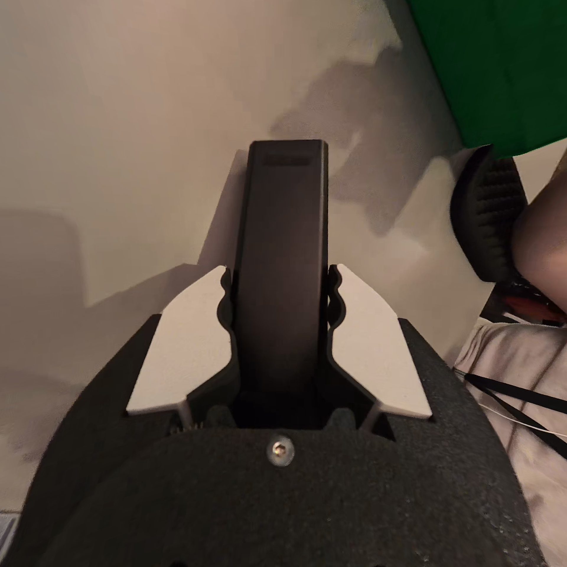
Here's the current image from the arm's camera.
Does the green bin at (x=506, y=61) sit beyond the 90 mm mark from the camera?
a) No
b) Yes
b
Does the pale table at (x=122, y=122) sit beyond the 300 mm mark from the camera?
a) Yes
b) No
b
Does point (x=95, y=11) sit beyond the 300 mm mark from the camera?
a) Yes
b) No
b
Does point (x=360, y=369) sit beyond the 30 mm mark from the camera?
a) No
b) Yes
b
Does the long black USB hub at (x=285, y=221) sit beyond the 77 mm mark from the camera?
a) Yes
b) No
a
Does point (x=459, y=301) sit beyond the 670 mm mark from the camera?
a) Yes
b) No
b
